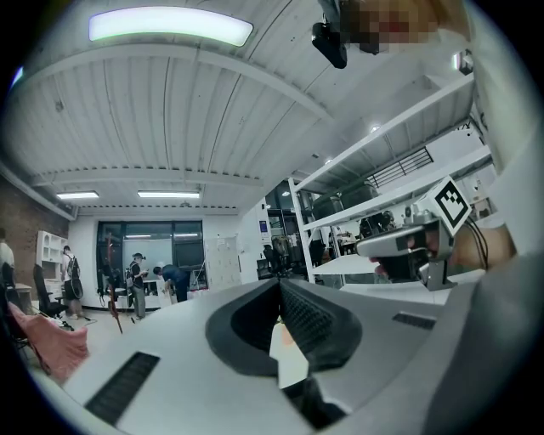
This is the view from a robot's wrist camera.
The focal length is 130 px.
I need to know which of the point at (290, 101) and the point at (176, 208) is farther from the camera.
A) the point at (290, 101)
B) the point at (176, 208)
B) the point at (176, 208)
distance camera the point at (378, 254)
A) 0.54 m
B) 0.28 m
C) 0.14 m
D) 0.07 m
C) 0.14 m
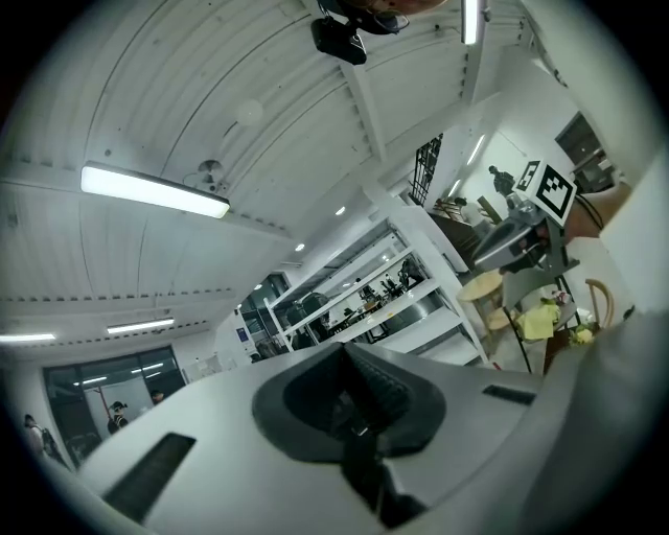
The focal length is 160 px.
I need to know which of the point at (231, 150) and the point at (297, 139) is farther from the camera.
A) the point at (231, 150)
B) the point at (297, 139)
B) the point at (297, 139)
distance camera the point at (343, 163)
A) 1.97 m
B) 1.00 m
A) 1.97 m
